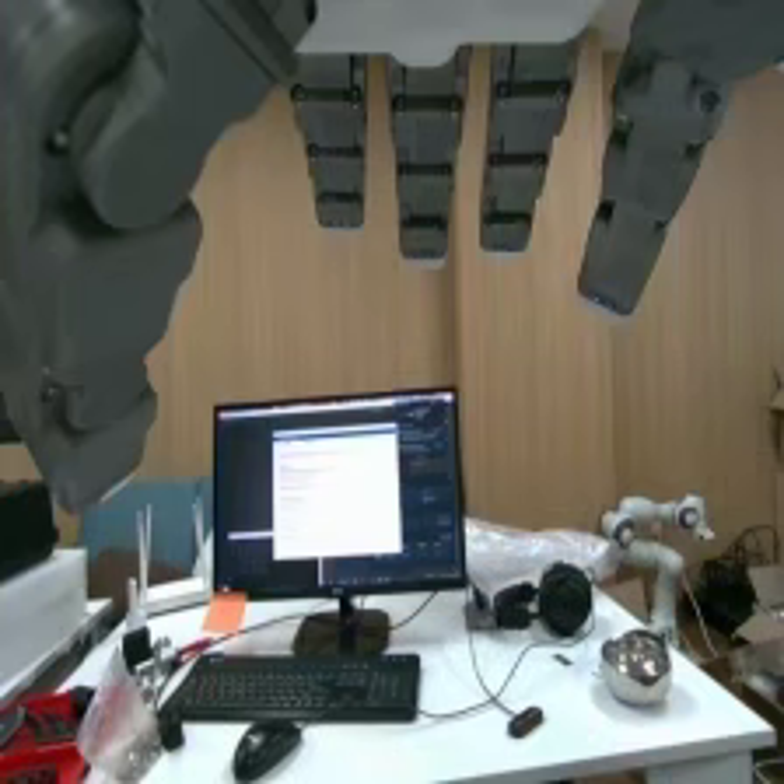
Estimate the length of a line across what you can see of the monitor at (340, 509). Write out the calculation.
Physical span ≈ 52.7 cm
Endpoints: (215, 517), (459, 503)
Apparent span = √((459 - 215)² + (517 - 503)²) = 244 px
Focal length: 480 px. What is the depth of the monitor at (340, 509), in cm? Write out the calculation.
Depth = focal length · physical span / apparent span = 480 · 52.7 / 244 = 103.7 cm
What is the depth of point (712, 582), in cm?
265.6
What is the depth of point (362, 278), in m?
2.756
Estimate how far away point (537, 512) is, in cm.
267.3
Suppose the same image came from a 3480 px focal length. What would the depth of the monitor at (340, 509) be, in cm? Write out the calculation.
Depth = focal length · physical span / apparent span = 3480 · 52.7 / 244 = 751.6 cm
